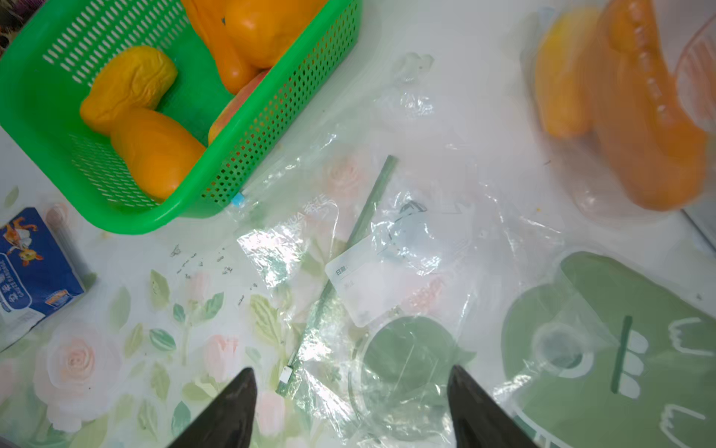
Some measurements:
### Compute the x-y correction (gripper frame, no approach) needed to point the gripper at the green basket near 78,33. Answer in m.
Shift 0.299 m to the left and 0.149 m up.

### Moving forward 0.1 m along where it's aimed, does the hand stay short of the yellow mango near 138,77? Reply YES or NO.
YES

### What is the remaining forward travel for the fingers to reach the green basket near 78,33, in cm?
It's 26.9 cm.

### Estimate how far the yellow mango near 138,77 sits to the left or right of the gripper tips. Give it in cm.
25.1 cm to the left or so.

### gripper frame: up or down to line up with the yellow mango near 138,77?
In the gripper frame, pointing straight at the yellow mango near 138,77 requires the gripper to move up.

